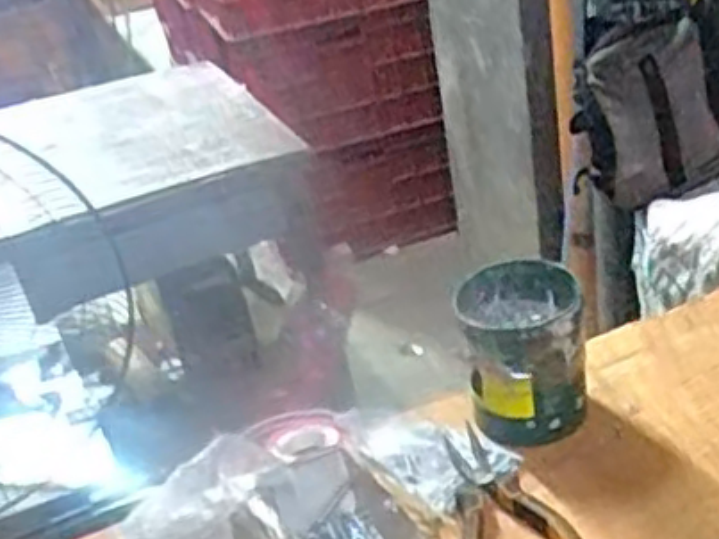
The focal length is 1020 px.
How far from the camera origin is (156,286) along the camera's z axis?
2.118m

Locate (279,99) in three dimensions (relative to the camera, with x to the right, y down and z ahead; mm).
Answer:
(-203, -448, 2808)

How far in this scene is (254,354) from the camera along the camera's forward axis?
214.3cm

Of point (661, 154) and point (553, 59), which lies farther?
point (553, 59)

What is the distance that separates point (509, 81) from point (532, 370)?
133.6 cm

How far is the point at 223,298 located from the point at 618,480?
1405 millimetres

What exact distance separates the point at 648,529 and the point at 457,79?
170.5 cm

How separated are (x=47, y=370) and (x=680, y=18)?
140.5 cm

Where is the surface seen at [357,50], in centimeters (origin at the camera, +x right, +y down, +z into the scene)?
(0.3, -55.7, 268.9)

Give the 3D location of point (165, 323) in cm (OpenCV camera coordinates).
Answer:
(-38.7, 11.4, 215.1)

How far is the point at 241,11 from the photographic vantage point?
103.75 inches

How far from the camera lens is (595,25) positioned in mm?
1469

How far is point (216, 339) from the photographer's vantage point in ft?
7.028

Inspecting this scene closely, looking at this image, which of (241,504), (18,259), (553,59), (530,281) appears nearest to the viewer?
(241,504)

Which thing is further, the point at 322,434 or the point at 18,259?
the point at 18,259

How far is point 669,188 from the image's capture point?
1455mm

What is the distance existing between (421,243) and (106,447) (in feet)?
3.478

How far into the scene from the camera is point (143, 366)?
217.0 centimetres

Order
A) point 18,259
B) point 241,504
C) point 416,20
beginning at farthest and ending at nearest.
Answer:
point 416,20
point 18,259
point 241,504

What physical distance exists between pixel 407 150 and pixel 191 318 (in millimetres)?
935

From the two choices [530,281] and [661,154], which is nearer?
[530,281]

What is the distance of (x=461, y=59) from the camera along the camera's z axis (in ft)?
7.543

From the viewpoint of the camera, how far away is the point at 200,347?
2152 mm
